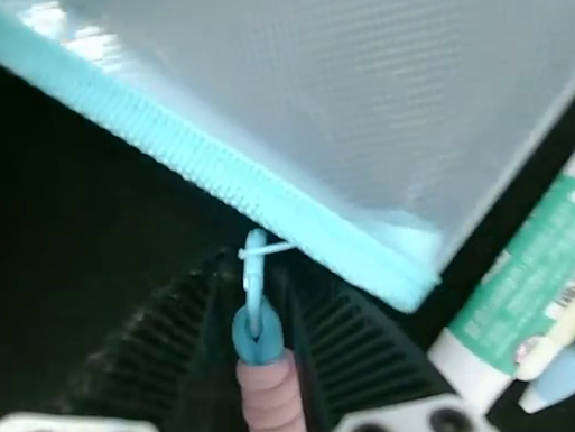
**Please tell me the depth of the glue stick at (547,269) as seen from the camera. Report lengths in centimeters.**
12.0 centimeters.

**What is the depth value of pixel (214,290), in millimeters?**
108 millimeters.

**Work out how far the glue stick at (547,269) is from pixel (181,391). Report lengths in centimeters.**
8.7 centimeters.

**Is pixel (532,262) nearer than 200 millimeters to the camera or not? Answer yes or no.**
Yes.

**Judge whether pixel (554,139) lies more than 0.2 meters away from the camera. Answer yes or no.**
No.

